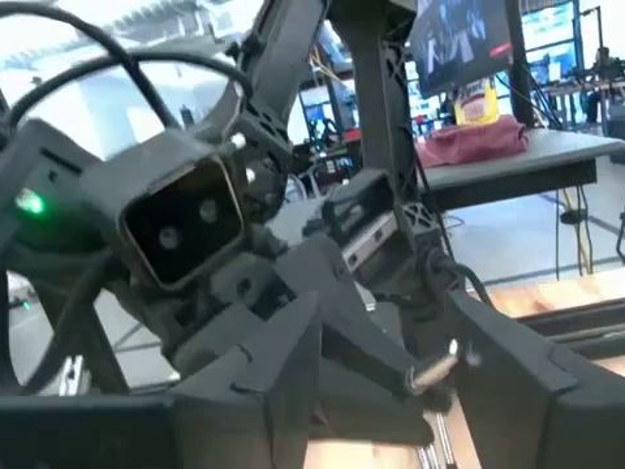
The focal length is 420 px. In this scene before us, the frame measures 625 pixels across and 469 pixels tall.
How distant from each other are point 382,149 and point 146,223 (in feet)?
0.86

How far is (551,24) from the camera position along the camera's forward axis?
3765 mm

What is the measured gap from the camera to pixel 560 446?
58 millimetres

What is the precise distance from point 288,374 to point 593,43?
4.77 meters

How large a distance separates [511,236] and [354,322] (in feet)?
9.84

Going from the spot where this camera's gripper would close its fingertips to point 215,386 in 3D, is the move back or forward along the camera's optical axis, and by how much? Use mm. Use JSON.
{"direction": "back", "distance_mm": 47}

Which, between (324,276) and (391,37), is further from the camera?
(391,37)

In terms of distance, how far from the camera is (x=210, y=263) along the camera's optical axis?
0.585 feet

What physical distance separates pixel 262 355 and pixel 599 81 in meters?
4.57

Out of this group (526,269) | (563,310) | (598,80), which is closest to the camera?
(563,310)

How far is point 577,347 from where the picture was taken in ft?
1.27

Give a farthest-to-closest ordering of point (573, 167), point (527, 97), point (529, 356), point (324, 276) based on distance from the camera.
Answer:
point (527, 97) → point (573, 167) → point (324, 276) → point (529, 356)

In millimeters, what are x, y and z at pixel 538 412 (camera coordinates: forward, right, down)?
(63, 35, 28)

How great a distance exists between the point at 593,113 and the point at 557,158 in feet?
12.71

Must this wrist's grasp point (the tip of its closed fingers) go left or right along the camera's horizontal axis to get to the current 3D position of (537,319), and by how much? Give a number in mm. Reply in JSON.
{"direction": "right", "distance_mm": 230}

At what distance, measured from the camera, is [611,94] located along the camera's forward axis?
354.5cm

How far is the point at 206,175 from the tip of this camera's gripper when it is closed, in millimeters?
94

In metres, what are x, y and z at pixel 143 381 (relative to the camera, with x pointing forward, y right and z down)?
(0.574, -0.220, 0.193)

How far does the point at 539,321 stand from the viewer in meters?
0.44

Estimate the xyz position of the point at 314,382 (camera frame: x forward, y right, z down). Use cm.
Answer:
(9.4, 0.1, 3.3)

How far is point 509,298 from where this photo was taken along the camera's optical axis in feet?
1.77

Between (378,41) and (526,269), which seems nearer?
(378,41)

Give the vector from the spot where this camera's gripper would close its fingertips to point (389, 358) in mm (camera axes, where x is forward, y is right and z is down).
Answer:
(29, 6, 22)

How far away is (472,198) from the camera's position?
693mm

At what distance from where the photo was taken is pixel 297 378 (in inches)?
3.00

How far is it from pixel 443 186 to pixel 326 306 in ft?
1.93

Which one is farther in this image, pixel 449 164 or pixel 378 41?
pixel 449 164
